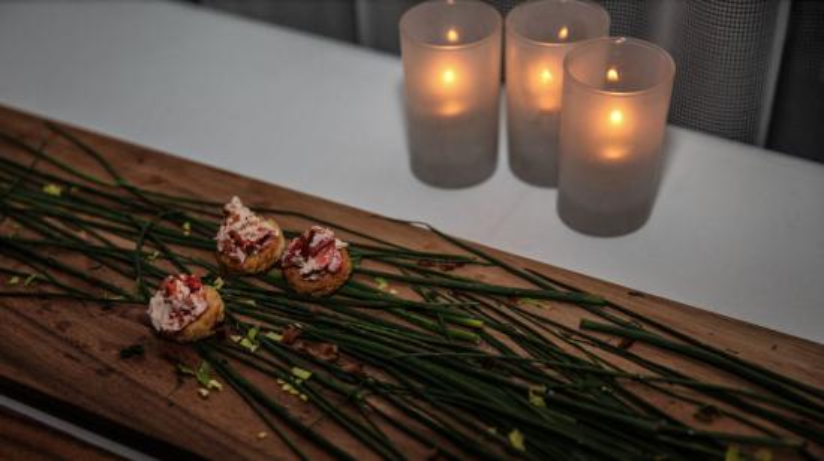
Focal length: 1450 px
* **the lit candle located at column 612, row 133 depth from viewpoint:** 761 millimetres
* **camera-to-canapé appetizer located at column 247, row 240 distance:** 760 millimetres
* **the point at column 238, row 145 camera depth:** 903 millimetres
* **closer: the point at column 661, row 205 or the point at column 790, row 383:** The point at column 790, row 383
* **distance camera to the point at column 24, row 153:** 887 millimetres
* **Distance (the canapé appetizer located at column 247, row 240, the lit candle located at column 612, row 133):** 199 millimetres
* **dist the point at column 238, row 145 to the point at column 661, row 205:** 265 millimetres
